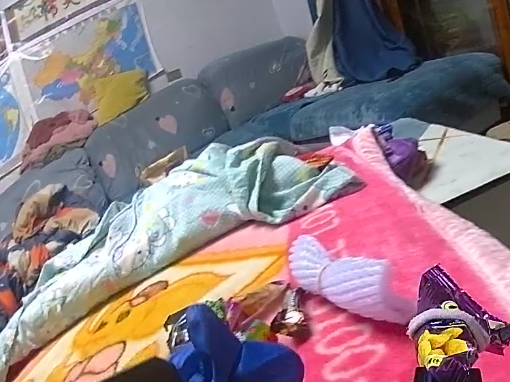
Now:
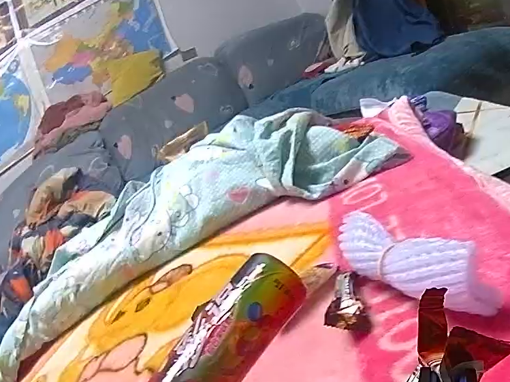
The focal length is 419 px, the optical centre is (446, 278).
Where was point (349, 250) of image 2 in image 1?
[295, 268]
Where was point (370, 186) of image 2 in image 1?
[326, 212]
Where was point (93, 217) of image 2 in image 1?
[78, 234]
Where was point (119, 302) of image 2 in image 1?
[102, 314]
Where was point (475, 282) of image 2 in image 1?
[390, 294]
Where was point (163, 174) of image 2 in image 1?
[144, 196]
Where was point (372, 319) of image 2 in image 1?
[311, 327]
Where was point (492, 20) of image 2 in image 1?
[470, 44]
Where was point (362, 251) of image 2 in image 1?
[304, 269]
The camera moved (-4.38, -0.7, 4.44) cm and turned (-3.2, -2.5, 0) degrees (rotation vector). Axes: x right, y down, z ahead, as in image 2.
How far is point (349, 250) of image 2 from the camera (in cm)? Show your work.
Same point in image 1: (295, 268)
Lens distortion: too large to triangulate
Depth ≈ 31.5 cm
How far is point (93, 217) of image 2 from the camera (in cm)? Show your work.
Same point in image 1: (78, 234)
Lens distortion: too large to triangulate
Depth ≈ 141.2 cm
